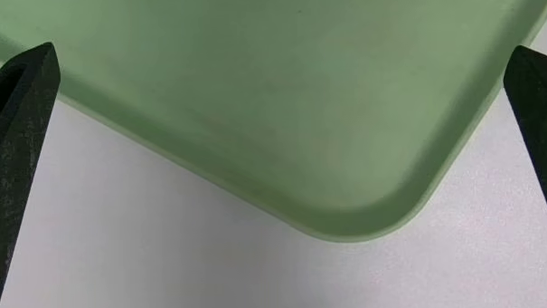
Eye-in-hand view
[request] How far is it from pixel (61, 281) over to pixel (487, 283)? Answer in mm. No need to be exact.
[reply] 182 mm
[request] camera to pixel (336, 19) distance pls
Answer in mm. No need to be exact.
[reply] 219 mm
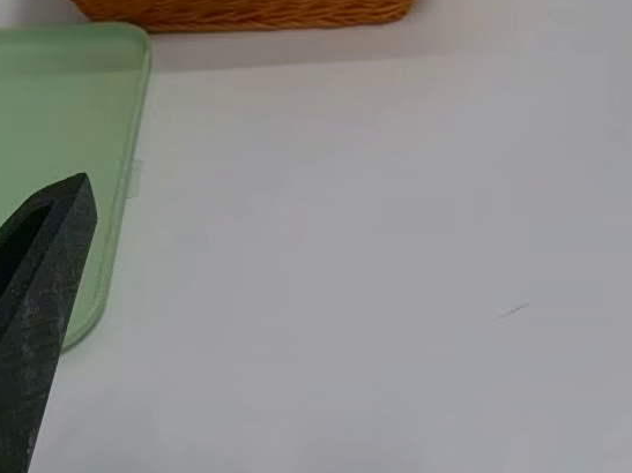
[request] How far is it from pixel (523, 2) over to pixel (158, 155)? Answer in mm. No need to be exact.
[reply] 279 mm
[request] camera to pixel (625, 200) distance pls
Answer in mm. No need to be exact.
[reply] 398 mm
